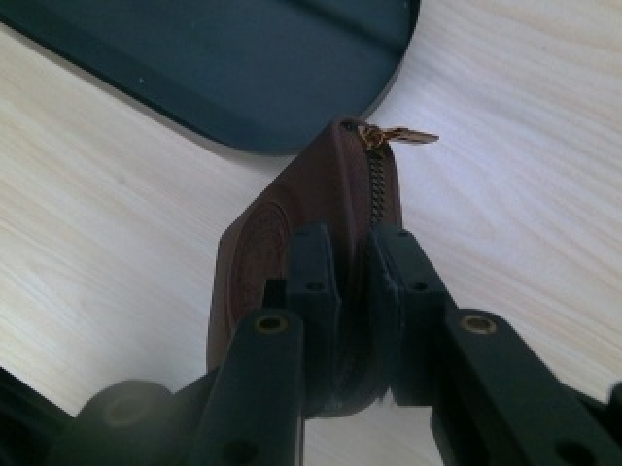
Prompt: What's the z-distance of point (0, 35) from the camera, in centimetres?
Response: 25.7

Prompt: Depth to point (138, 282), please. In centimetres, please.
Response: 26.1

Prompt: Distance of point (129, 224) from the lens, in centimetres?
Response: 25.9

